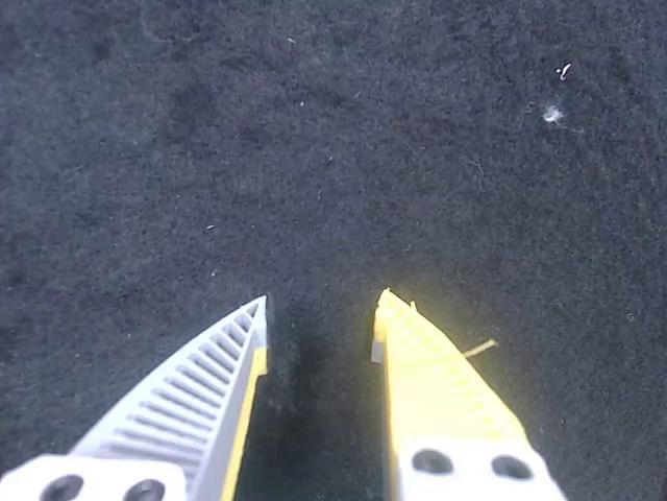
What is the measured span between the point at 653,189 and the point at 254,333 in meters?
0.18

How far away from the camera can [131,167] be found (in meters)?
0.14

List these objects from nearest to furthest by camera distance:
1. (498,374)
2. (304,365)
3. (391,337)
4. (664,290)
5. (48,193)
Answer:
1. (391,337)
2. (48,193)
3. (304,365)
4. (498,374)
5. (664,290)

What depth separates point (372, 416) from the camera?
16.1cm

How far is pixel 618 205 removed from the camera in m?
0.19

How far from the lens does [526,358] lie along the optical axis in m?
0.18

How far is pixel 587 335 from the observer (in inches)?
7.36

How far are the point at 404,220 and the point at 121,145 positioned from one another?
0.09 m

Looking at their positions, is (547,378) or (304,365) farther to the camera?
(547,378)

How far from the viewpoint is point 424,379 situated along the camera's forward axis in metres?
0.10

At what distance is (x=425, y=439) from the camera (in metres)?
0.08

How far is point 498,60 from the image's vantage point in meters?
0.18

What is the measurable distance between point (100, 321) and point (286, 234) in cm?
6.1

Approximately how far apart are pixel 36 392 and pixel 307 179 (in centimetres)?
10.1

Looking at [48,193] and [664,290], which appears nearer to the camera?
[48,193]

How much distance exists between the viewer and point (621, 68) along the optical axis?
0.19 metres

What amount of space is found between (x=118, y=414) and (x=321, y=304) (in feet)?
0.27

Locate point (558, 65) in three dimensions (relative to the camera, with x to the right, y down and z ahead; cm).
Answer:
(8.8, -7.2, 18.5)

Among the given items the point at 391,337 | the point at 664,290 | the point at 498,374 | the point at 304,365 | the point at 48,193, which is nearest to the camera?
the point at 391,337

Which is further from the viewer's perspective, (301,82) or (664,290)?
(664,290)

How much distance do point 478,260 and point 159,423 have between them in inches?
5.00

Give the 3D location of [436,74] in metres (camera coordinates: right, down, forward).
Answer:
(0.037, -0.063, 0.170)

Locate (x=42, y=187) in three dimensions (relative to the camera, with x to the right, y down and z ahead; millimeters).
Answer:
(-82, -18, 134)
